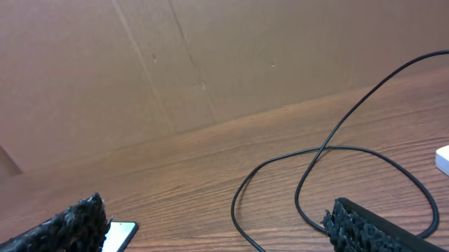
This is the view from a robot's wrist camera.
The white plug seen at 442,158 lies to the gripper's right.
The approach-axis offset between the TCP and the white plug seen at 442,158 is 16 centimetres.
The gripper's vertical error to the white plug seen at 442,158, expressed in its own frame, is 8 centimetres down.
